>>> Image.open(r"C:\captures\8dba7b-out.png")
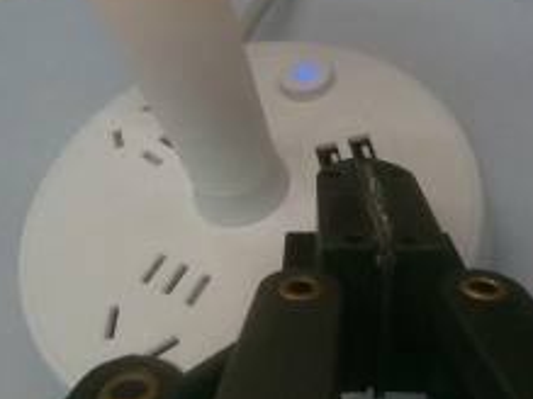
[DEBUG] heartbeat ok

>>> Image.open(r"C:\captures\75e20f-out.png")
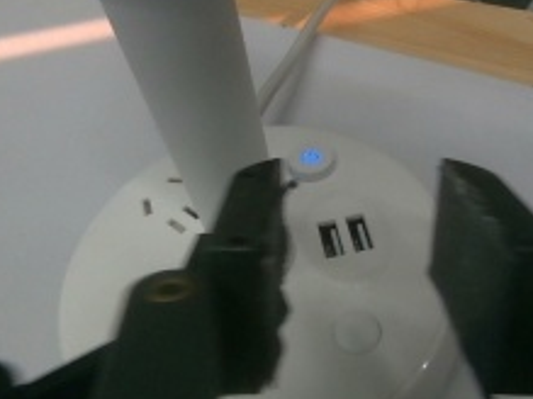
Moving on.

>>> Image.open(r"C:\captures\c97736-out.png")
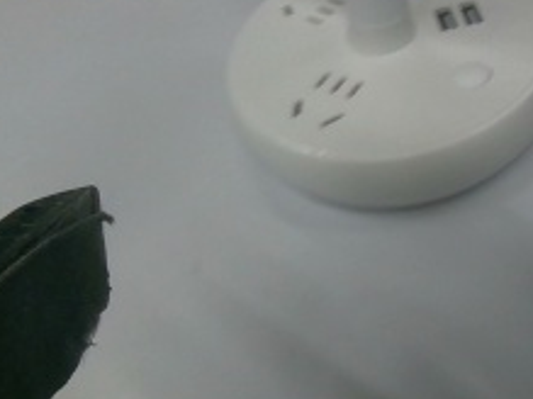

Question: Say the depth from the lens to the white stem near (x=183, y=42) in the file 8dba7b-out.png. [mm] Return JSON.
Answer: {"result_mm": 88}

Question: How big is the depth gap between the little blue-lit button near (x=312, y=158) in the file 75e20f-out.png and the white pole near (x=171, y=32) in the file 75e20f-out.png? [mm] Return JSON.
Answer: {"result_mm": 85}

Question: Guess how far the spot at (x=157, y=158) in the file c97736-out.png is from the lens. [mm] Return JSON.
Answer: {"result_mm": 219}

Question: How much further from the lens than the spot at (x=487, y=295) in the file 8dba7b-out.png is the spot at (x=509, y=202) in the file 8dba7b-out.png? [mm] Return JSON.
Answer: {"result_mm": 79}

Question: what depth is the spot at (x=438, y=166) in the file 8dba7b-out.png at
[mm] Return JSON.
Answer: {"result_mm": 124}

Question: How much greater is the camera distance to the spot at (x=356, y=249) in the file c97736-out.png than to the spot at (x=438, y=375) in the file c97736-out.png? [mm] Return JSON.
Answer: {"result_mm": 29}

